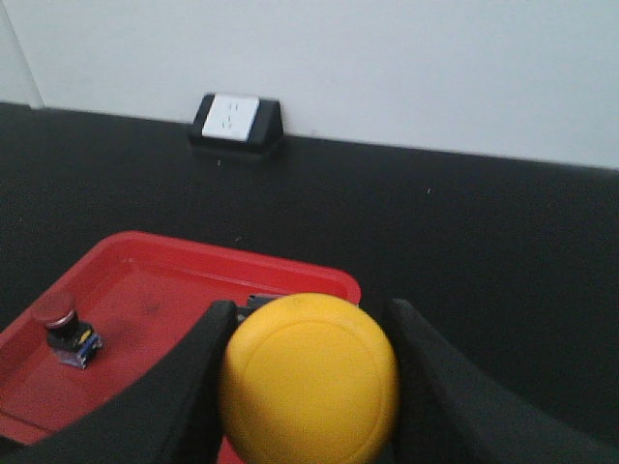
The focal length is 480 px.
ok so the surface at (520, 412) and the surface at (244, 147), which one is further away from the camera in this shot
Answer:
The surface at (244, 147).
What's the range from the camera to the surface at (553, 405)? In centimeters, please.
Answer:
42.8 centimetres.
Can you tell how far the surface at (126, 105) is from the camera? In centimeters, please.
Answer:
98.6 centimetres.
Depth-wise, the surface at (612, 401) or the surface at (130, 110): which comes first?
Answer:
The surface at (612, 401).
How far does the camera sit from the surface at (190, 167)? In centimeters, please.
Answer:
80.6 centimetres.
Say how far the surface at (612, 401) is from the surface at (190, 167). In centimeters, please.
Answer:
65.2 centimetres.
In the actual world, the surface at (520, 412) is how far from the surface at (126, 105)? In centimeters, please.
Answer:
103.2 centimetres.
